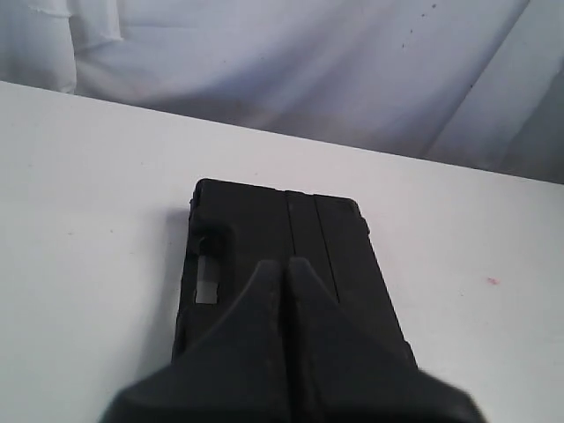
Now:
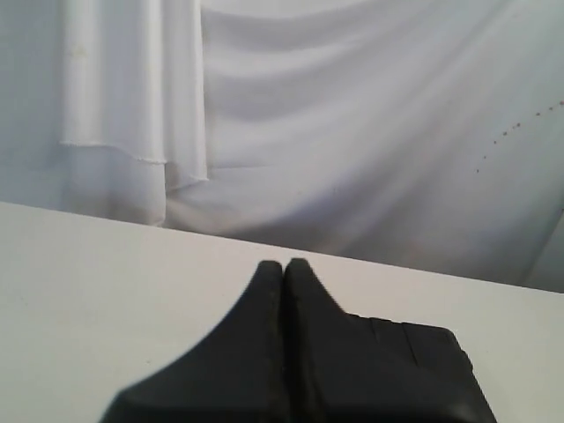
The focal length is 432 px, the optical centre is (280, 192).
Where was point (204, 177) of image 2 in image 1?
[118, 36]
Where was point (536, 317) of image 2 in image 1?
[430, 188]
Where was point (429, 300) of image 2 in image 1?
[341, 173]
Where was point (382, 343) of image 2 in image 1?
[293, 213]
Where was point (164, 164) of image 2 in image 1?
[68, 18]
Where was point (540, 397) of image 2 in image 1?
[421, 254]
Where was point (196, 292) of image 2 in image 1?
[115, 164]
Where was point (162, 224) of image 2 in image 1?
[74, 89]
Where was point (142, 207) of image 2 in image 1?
[48, 69]
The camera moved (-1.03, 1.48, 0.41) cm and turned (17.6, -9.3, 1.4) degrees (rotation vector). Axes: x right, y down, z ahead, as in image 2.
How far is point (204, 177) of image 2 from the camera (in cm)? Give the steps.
Match in image 1: (118, 36)
Lens distortion: small
Corrected for the turn = (118, 36) rotated by (-17.6, 9.3, -1.4) degrees = (199, 182)
Parallax in x = 199 - 204 = -5 px, too small to triangulate
Depth by eye: about 94.4 cm
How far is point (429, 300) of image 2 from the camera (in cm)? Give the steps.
Match in image 1: (341, 173)
Lens distortion: small
Corrected for the turn = (341, 173) rotated by (-17.6, 9.3, -1.4) degrees = (420, 308)
Parallax in x = 420 - 429 = -9 px, too small to triangulate
Depth by eye: about 65.8 cm
